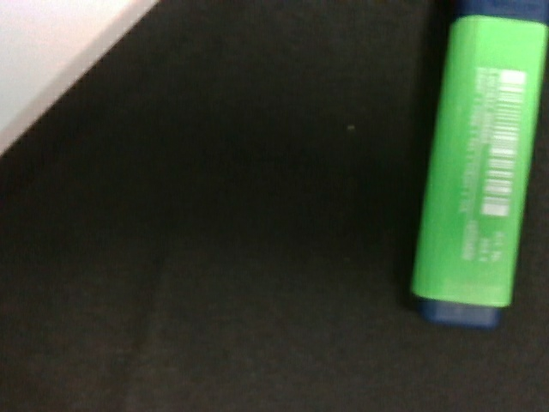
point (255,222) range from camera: 0.151 m
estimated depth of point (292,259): 0.151 m
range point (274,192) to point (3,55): 0.082 m
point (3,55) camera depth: 0.141 m
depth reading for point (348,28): 0.150 m
